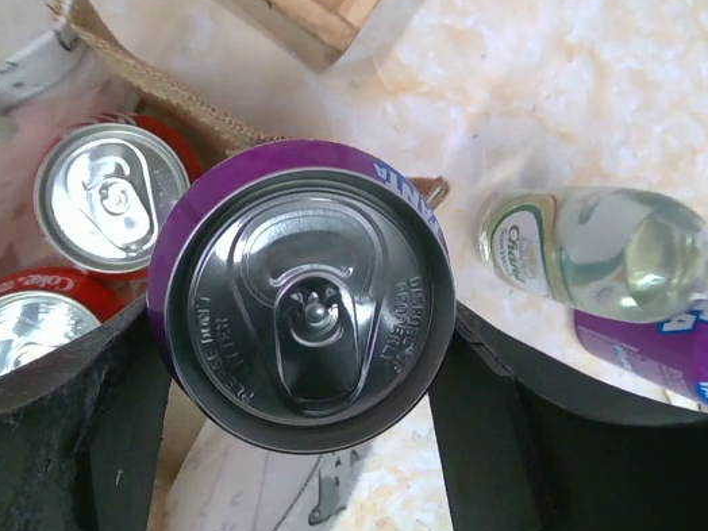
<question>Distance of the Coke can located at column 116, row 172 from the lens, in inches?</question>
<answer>7.3 in</answer>
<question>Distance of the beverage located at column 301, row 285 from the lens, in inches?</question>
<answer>4.0 in</answer>
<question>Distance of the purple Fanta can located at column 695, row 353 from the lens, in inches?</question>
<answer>10.6 in</answer>
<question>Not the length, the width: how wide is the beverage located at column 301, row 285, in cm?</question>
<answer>5.8 cm</answer>
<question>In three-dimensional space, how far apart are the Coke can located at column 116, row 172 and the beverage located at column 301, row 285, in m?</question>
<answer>0.113 m</answer>
